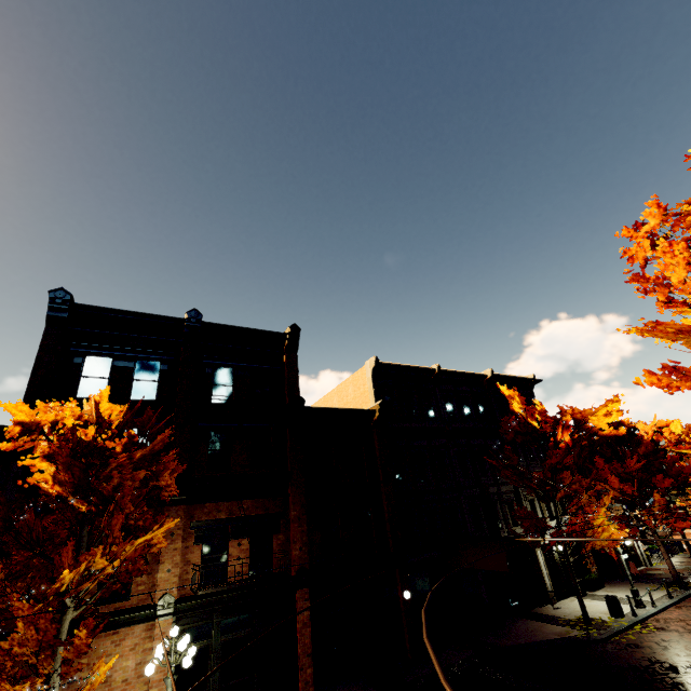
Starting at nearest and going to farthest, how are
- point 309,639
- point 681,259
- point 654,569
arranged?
point 681,259, point 309,639, point 654,569

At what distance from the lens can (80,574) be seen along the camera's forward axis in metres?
8.14

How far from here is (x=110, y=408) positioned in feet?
30.6

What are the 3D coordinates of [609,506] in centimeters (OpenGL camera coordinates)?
(2052, -1255, -2686)

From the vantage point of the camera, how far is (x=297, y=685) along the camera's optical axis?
12.7 m

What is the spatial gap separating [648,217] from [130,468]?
72.9 feet

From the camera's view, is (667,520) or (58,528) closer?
(58,528)

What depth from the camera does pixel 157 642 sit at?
11336 mm

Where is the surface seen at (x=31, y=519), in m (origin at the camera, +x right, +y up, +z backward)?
(-8.26, -4.59, -9.09)

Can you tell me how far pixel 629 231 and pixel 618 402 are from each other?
7962mm

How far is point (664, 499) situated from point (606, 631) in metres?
10.4

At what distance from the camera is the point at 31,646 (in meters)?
8.06

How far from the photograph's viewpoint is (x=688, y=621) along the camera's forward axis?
16.0 metres

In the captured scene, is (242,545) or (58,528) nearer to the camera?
(58,528)

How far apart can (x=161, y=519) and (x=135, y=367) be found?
22.2 feet

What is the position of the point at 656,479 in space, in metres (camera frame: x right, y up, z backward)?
(19.90, -8.59, -22.08)

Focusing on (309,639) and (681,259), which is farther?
(309,639)

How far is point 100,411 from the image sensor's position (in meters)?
9.12

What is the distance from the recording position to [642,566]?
25.9 m

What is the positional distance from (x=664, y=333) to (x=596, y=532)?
16.1m

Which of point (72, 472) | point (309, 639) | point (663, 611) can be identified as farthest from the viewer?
point (663, 611)

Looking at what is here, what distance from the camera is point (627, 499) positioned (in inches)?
882

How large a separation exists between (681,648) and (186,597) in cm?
1918
